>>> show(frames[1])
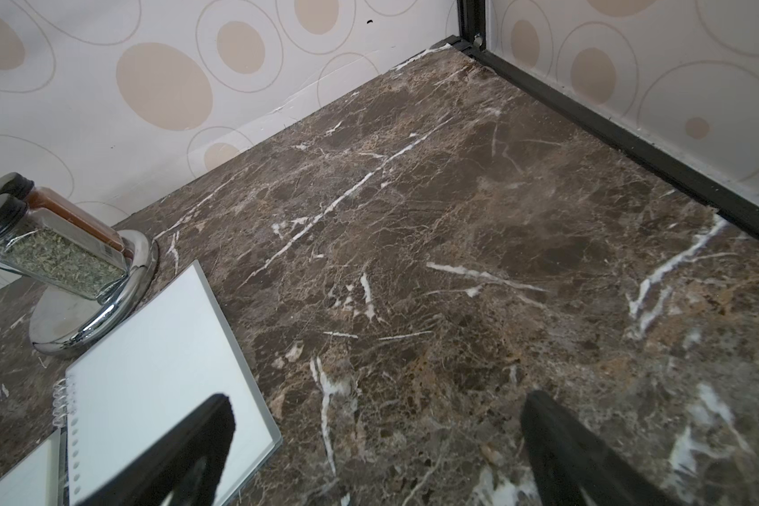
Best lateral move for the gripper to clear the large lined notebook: right.
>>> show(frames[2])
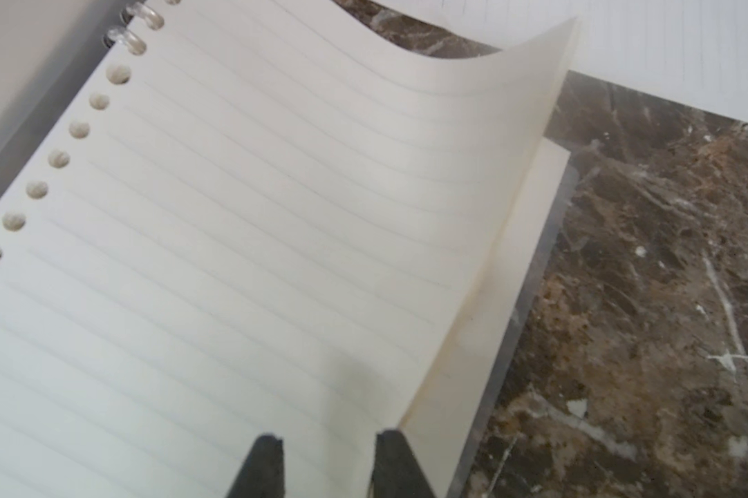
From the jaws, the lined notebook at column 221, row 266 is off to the left as seen in the photo.
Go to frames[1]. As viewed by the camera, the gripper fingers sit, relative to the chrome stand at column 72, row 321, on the right.
